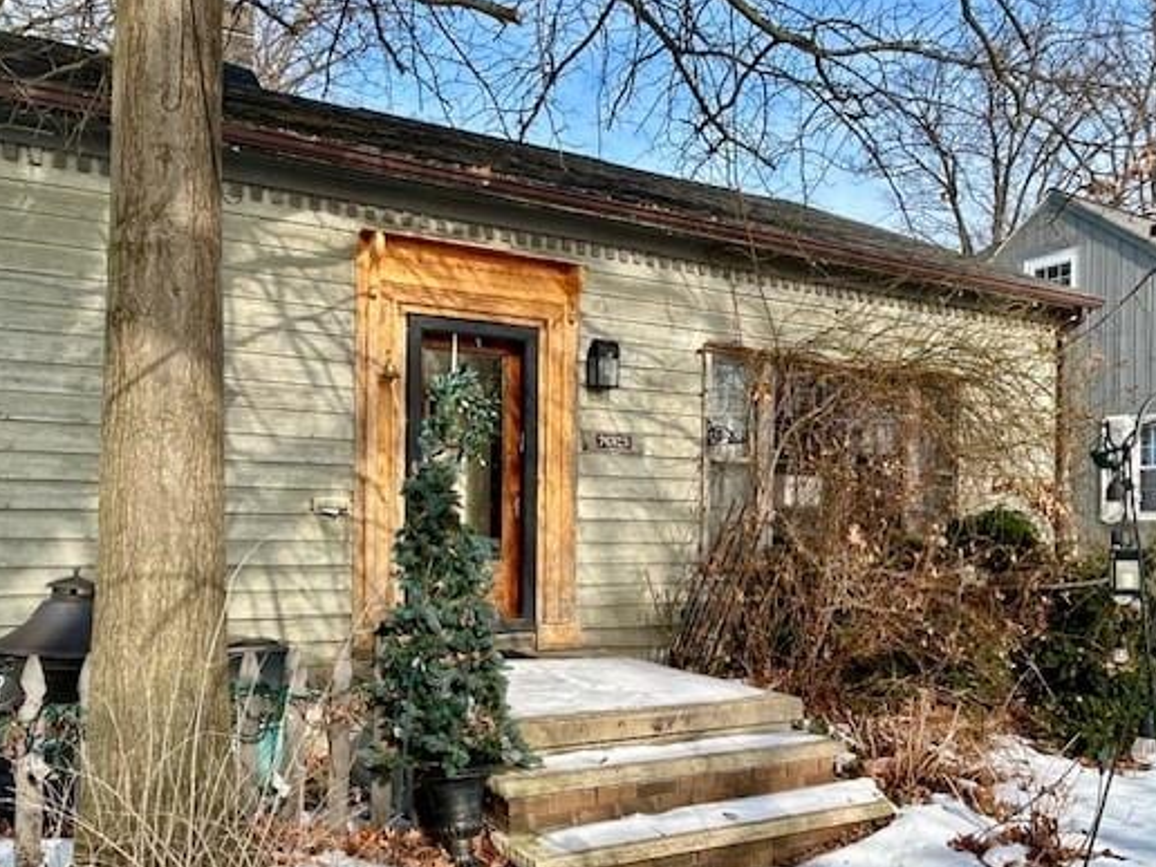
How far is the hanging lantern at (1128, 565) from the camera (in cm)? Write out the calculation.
Endpoints: (1123, 526), (1127, 604)
Actual size: about 32.4 cm
Size in the image = sqrt((1127 - 1123)^2 + (604 - 526)^2) = 78 px
Focal length: about 980 px
Depth = focal length * actual size / size in the image = 980 * 32.4 / 78 = 407.1 cm
